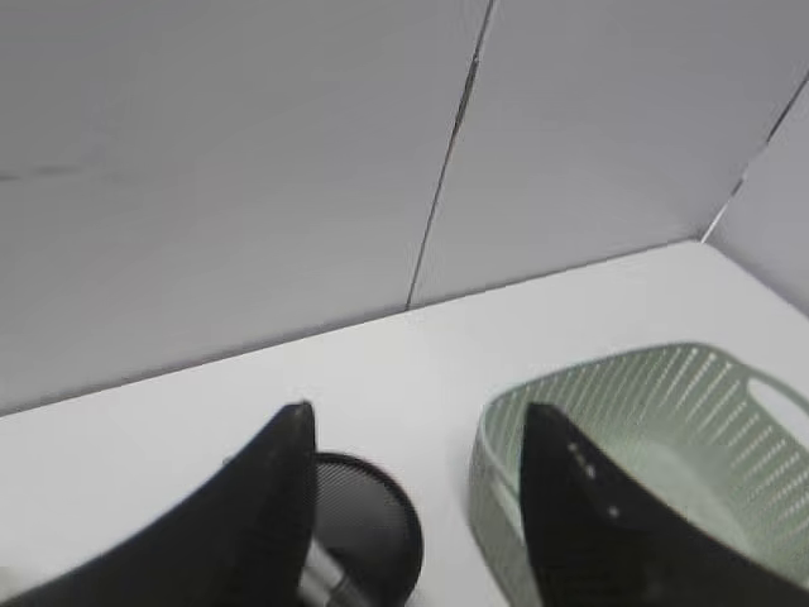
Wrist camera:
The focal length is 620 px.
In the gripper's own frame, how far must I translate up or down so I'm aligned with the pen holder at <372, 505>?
The gripper should go 4.6 inches down.

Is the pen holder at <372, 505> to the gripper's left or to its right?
Left, as far as I can tell.

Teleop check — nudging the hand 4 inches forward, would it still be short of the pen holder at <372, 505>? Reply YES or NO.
YES

